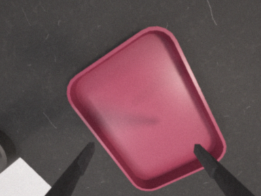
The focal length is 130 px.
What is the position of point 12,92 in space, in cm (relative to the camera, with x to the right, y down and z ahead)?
(-17.6, -0.9, 19.1)

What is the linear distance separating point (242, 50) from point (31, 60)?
0.29 m

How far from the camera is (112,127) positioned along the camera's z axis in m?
0.20

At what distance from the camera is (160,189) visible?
9.15 inches

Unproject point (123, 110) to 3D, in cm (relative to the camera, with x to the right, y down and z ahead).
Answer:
(-1.1, 1.9, 19.1)

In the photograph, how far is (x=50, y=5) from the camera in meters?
0.16

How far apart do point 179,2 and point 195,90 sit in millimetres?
111

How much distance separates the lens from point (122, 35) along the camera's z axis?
0.548 feet

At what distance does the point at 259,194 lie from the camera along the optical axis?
23.0cm

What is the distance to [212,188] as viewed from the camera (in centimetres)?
22.9

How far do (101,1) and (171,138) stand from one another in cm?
21.3

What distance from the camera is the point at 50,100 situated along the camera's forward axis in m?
0.19

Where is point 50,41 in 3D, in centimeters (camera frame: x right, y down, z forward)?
(-10.7, -7.5, 17.1)

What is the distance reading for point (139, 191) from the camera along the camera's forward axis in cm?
23.5

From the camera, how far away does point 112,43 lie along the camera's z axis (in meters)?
0.17
